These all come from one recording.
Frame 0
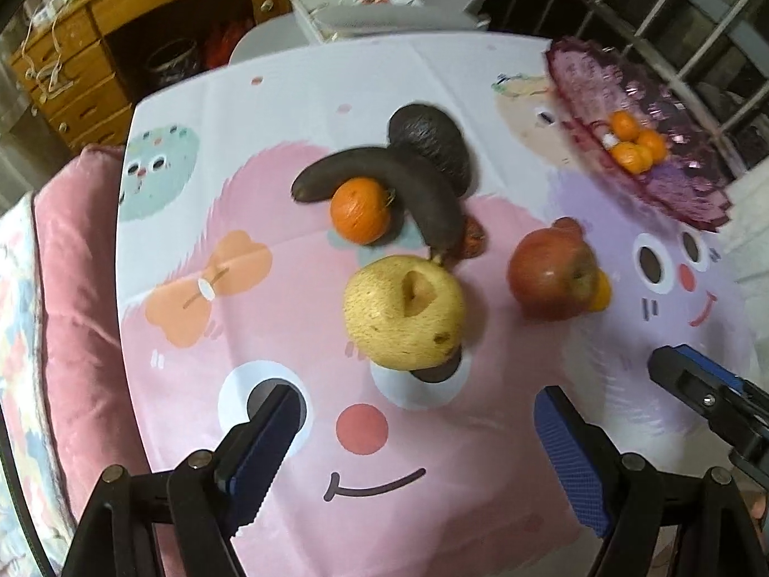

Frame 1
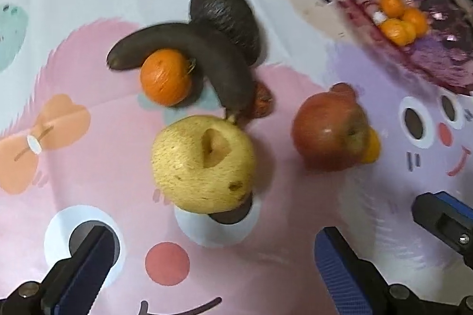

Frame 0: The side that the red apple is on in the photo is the right.
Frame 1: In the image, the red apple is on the right.
